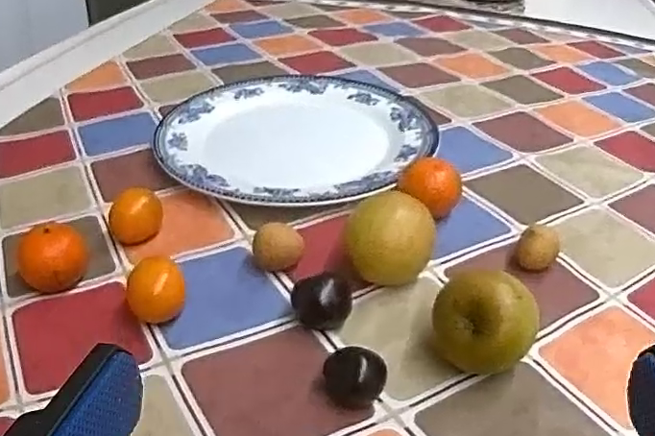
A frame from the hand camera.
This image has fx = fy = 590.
the green apple at (485, 318) - width: 1.9 inches
shallower of the green apple at (485, 318) and the plate at (261, 140): the green apple
